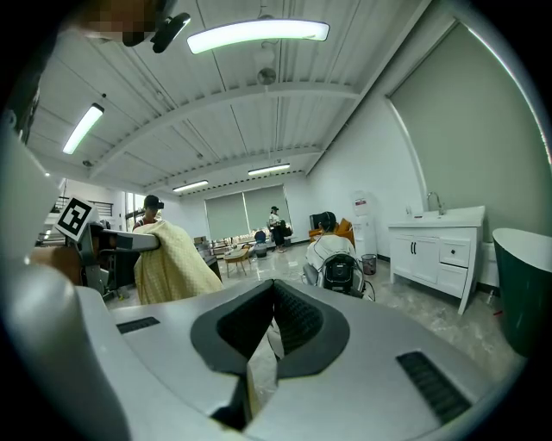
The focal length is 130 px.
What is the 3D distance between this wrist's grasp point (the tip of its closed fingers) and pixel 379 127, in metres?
2.504

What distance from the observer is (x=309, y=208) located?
4465 millimetres

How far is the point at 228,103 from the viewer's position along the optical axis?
1.322 metres

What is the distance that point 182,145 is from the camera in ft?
6.913

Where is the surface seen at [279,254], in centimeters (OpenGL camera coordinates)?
(11.2, -108.7, -391.5)

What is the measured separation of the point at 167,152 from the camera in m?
2.103

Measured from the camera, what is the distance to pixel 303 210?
4459 mm

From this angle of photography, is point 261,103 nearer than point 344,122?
Yes

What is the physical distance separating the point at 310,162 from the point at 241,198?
2.590m

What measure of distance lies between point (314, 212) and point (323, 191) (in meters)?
0.862

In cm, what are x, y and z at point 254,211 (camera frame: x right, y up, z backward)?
(-72.4, 25.7, -439.9)

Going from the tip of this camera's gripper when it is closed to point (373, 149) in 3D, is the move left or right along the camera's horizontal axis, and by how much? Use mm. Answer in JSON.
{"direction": "right", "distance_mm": 1600}

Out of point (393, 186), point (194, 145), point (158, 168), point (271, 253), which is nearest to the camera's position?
point (393, 186)

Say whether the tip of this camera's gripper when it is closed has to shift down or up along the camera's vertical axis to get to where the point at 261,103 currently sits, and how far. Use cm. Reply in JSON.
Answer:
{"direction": "up", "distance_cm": 183.2}

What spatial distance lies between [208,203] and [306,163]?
12.064 feet

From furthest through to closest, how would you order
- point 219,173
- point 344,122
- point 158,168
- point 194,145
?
point 219,173, point 158,168, point 194,145, point 344,122

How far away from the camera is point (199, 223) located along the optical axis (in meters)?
4.294

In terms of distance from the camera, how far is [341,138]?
2.382 m

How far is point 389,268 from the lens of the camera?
159.6 cm

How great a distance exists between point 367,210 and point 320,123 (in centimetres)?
197.2

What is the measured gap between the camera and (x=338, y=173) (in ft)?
9.504

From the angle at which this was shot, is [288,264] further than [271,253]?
No

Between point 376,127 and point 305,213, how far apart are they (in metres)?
3.264

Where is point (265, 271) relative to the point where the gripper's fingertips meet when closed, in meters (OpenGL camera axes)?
(-0.214, -1.101, -2.632)

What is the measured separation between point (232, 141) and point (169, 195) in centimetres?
346.4

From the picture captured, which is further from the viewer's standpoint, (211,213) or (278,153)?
(211,213)

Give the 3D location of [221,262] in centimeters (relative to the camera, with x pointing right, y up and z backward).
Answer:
(-177.3, -142.2, -400.5)
